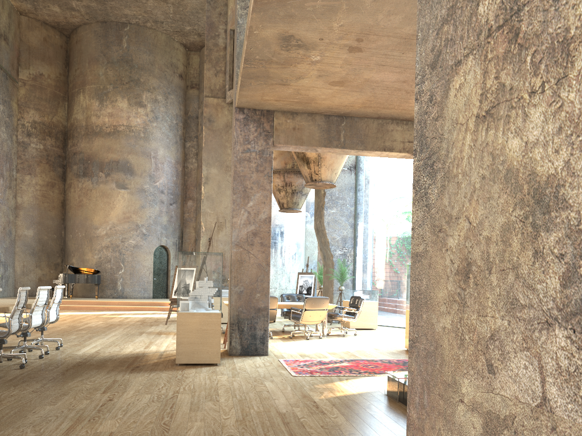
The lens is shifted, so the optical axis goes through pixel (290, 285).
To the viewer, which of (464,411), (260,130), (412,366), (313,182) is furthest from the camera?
(313,182)

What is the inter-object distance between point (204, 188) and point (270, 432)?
11.6 m

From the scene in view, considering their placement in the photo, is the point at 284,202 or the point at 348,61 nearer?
the point at 348,61

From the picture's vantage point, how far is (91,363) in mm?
6795

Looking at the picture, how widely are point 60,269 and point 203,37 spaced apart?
11716 mm

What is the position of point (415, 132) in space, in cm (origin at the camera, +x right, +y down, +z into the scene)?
(31, -39, 127)

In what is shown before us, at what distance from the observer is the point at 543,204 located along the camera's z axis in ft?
2.54

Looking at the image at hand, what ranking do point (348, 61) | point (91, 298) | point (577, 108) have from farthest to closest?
1. point (91, 298)
2. point (348, 61)
3. point (577, 108)

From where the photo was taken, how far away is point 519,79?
84 centimetres

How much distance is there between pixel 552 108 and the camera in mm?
757

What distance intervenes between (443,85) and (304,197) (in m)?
16.3

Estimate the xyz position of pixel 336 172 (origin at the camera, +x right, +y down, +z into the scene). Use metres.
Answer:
(1.15, -2.84, 12.58)

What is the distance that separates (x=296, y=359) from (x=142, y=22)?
18.3 meters

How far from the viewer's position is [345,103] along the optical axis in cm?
745

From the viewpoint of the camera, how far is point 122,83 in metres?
20.3

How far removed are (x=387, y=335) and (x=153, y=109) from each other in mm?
14967

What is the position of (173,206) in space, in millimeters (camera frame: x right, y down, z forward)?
(-5124, -3441, 21701)

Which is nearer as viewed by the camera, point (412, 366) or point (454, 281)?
point (454, 281)

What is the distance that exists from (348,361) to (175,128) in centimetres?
1746

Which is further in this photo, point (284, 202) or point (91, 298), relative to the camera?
point (91, 298)

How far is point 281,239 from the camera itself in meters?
21.7

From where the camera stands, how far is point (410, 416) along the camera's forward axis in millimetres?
1256

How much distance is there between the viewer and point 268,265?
7.83 metres
